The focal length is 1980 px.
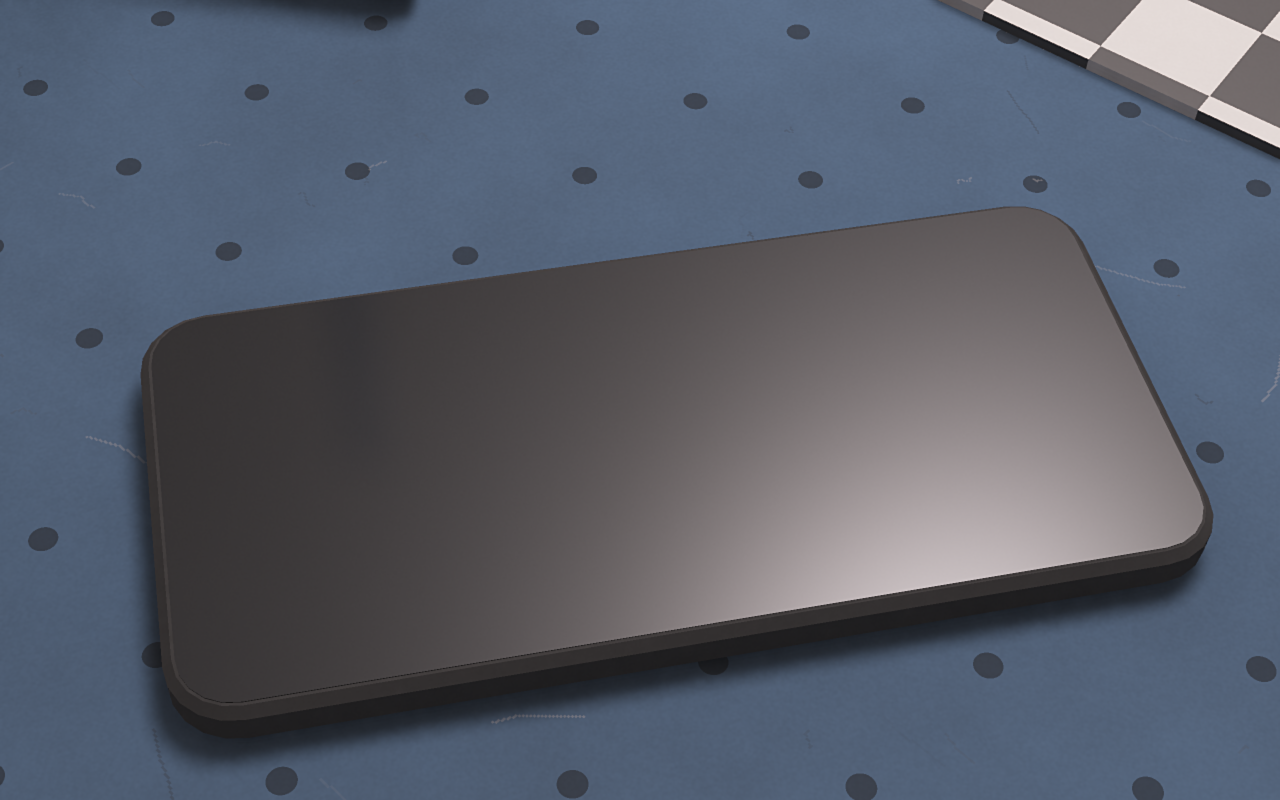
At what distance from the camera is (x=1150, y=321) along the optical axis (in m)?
0.342

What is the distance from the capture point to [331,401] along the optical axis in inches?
12.38

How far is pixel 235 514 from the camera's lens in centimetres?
30.0

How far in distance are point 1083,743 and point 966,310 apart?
78 mm

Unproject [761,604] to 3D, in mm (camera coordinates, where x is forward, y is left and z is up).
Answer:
(293, -18, -30)

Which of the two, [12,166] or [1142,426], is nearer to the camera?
[1142,426]

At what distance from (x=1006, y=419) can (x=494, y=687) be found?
9.3cm

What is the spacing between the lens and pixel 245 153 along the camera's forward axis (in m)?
0.362

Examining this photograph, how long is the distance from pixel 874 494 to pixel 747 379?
3.0 centimetres

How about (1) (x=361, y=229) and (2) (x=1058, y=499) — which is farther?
(1) (x=361, y=229)

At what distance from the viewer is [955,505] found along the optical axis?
0.305 meters

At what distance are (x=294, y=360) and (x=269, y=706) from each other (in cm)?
6.4

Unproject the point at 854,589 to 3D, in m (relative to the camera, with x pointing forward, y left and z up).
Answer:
(0.295, -0.032, -0.028)

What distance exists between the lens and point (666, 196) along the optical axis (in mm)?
358

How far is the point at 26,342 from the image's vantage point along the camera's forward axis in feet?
1.087

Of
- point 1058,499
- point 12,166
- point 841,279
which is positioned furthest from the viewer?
point 12,166

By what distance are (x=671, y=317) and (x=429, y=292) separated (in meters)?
0.041

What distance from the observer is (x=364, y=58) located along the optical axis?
0.379m

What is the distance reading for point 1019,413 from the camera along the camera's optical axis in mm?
317

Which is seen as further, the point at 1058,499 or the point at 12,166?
the point at 12,166

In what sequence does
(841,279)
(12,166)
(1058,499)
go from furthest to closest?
(12,166), (841,279), (1058,499)

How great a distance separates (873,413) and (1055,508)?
3.2 centimetres

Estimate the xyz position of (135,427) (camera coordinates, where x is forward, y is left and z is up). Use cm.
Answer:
(32.1, 8.2, -0.4)
